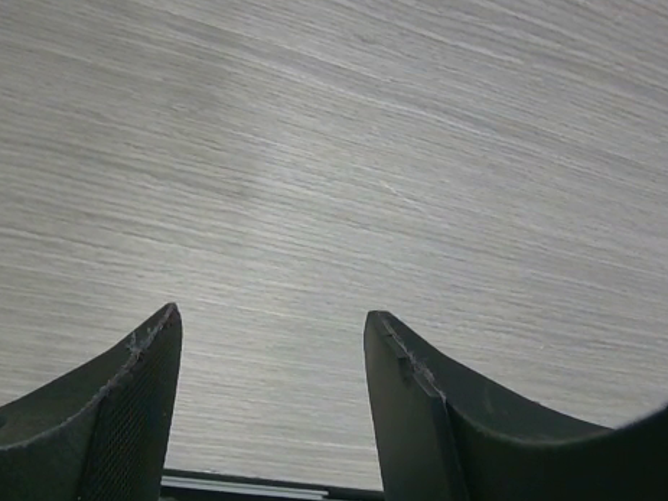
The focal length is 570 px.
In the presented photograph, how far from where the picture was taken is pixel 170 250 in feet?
0.885

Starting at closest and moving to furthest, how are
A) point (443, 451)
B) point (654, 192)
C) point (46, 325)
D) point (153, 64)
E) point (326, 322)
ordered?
point (443, 451) → point (153, 64) → point (46, 325) → point (326, 322) → point (654, 192)

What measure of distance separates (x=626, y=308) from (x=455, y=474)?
1.086ft

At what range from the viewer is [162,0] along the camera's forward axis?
23.4 centimetres

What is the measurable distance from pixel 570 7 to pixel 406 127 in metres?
0.101

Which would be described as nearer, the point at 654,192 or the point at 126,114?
the point at 126,114

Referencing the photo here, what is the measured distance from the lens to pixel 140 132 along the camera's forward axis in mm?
249

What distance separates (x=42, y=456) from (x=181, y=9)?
221 mm

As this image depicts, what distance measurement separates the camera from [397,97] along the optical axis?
0.278 metres

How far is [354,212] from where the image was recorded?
0.291 m

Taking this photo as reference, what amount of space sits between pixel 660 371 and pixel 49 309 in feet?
1.241

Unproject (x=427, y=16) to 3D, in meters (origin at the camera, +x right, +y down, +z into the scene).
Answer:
(0.044, -0.110, 0.269)

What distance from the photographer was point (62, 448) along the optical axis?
0.065 metres

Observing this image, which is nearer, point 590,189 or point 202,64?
point 202,64

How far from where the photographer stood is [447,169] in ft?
0.977

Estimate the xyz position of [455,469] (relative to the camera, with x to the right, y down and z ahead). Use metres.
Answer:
(0.016, 0.029, 0.077)

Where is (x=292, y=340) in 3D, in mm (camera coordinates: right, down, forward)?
(-23, 48, 304)

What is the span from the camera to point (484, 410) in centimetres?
8.2

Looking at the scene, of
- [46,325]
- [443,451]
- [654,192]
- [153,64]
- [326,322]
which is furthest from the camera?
[654,192]

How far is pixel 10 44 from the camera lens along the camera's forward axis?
0.223m

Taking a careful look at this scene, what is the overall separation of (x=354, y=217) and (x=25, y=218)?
157 mm

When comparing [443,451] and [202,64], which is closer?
[443,451]

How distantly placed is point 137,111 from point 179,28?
41mm
